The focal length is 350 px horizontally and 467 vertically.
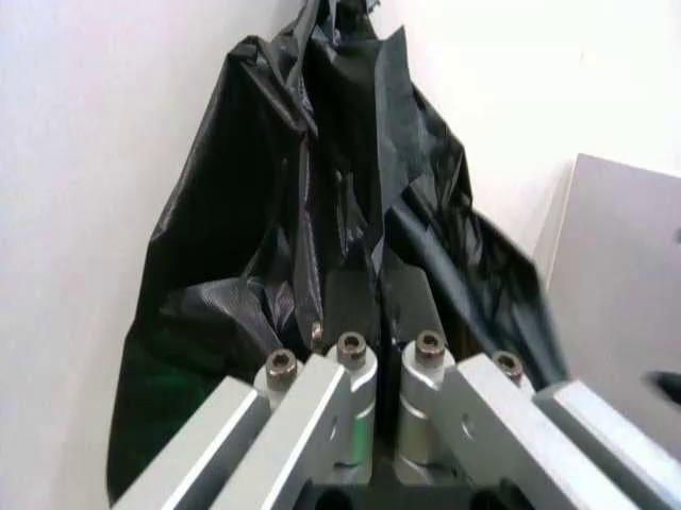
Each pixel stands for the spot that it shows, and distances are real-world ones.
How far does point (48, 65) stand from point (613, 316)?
2.580 feet

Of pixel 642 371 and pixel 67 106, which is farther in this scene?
pixel 642 371

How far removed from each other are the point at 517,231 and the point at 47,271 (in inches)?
24.77

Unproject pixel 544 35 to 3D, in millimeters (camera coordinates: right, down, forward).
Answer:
(288, -238, 483)

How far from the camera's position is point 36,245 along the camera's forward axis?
0.893 ft

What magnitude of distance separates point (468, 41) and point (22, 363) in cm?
52.3

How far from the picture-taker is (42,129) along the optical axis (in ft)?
0.831

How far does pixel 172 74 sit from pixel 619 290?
69.5cm

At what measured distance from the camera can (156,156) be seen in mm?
295

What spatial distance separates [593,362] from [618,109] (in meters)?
0.355

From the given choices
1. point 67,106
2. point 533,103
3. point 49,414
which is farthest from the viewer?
point 533,103

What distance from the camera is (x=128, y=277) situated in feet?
1.024

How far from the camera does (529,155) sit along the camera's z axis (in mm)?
547

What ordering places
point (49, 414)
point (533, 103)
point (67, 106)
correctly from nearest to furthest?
1. point (67, 106)
2. point (49, 414)
3. point (533, 103)

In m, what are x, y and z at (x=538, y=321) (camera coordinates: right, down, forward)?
(0.134, 0.031, 0.231)

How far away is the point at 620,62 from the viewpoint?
0.594 metres

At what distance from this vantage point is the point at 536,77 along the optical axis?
501 millimetres

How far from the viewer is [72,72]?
25.3 centimetres

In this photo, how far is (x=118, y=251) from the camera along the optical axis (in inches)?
11.90

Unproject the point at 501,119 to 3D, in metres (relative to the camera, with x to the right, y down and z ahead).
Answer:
(0.231, -0.151, 0.491)

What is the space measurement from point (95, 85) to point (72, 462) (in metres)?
0.272

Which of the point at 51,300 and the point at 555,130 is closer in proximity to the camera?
the point at 51,300

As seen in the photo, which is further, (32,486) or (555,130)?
(555,130)
